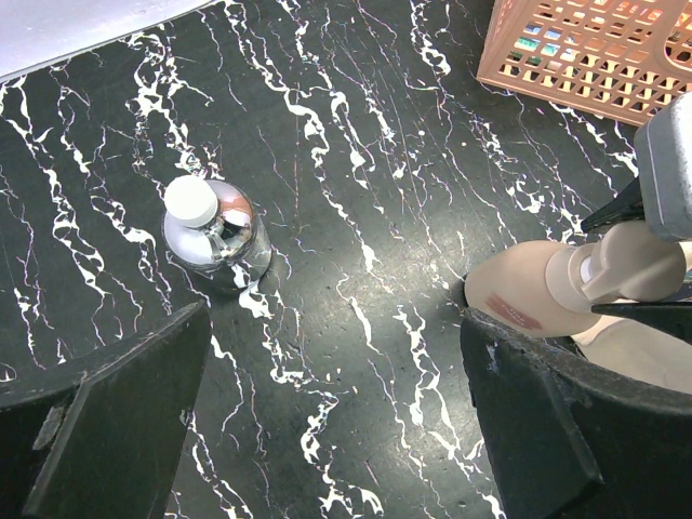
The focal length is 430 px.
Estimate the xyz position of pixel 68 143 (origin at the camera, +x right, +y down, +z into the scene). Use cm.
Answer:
(-29.3, -13.0, 45.6)

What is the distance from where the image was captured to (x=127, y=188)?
17.63 inches

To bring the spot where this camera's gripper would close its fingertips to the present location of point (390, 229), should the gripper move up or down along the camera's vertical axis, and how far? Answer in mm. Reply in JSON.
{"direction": "up", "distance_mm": 53}

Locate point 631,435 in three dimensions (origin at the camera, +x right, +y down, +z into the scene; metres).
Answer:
(0.043, 0.025, 0.061)

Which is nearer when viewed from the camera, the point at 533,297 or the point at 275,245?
the point at 533,297

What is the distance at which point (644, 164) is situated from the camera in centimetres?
13.9

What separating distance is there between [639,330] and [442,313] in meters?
0.176

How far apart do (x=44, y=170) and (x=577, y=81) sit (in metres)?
0.580

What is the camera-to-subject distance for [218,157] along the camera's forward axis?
459 millimetres

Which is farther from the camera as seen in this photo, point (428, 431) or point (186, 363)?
point (428, 431)

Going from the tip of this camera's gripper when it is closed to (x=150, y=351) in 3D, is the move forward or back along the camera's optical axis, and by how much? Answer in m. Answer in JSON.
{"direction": "back", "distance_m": 0.046}

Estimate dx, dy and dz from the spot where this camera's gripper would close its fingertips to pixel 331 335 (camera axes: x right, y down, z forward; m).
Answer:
(-0.005, 0.054, 0.273)

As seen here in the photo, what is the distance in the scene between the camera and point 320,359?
0.417 meters

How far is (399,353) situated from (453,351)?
5.5 centimetres

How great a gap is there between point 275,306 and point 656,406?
0.380 m

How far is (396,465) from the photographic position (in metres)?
0.399

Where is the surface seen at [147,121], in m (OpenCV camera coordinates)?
(-0.211, -0.156, 0.465)

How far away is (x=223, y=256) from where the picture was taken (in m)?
0.323

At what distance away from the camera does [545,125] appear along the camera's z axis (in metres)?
0.482

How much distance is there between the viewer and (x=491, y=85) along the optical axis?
490 millimetres

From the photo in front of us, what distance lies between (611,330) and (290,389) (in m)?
0.316

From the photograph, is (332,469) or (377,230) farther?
(377,230)

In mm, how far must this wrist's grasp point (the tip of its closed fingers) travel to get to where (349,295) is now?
284

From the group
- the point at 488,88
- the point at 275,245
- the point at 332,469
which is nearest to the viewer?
the point at 332,469

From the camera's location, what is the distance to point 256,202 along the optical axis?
1.475 feet

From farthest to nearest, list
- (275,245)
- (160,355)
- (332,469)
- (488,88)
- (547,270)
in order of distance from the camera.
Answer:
(488,88), (275,245), (332,469), (547,270), (160,355)

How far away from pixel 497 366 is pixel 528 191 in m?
0.402
